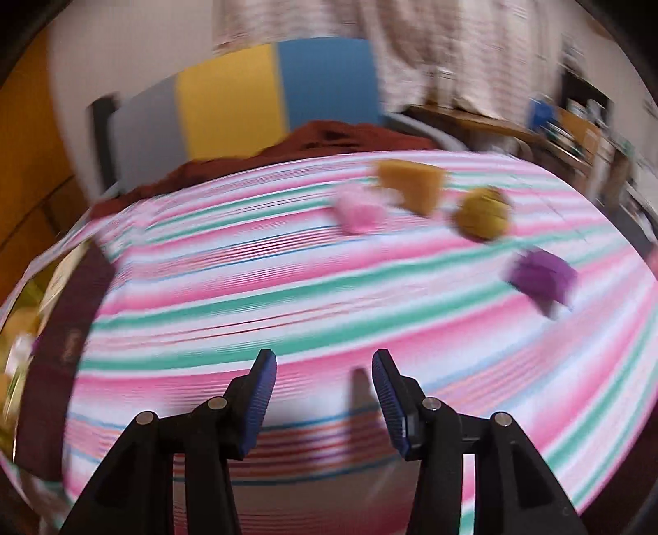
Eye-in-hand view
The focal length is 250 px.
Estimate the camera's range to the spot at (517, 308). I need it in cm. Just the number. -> 15.0
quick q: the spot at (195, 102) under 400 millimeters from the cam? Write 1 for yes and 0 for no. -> 0
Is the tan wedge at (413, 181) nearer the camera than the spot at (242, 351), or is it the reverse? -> spot at (242, 351)
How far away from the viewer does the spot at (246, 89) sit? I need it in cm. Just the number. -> 66.4
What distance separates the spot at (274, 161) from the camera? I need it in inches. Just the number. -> 16.1
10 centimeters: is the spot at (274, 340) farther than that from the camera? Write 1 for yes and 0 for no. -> 1
